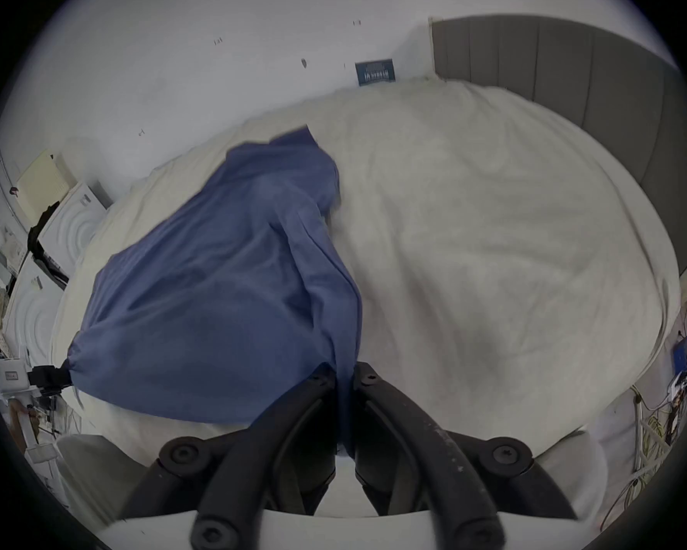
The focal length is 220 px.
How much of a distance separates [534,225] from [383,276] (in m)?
0.162

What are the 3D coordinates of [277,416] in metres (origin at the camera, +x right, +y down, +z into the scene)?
(-0.022, 0.048, 0.063)

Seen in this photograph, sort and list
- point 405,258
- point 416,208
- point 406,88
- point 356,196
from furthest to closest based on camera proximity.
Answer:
point 406,88 → point 356,196 → point 416,208 → point 405,258

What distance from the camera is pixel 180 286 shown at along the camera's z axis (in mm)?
213

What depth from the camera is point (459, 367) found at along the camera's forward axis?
122 mm

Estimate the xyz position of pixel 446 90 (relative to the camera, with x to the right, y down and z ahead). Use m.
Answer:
(0.282, -0.508, 0.417)

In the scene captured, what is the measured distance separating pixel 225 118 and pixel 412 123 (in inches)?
39.95

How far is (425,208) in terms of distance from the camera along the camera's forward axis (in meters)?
0.201

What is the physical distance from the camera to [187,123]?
0.768 metres

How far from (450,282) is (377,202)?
114mm

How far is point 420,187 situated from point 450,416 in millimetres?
217

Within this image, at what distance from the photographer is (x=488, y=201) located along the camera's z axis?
18.8 cm

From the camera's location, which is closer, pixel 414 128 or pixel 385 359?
pixel 385 359

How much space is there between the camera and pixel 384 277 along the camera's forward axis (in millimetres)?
172

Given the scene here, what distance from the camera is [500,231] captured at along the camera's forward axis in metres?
0.166

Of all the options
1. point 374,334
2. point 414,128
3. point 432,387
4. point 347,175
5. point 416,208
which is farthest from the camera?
point 414,128

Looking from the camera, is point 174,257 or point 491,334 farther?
point 174,257

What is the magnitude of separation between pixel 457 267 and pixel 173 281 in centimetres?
30.7

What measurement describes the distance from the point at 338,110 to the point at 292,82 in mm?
607

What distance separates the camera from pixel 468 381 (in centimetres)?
11.5

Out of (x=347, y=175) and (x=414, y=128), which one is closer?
(x=347, y=175)

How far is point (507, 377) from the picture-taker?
0.351 ft

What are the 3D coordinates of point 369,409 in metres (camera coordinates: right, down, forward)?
(0.009, 0.048, 0.069)
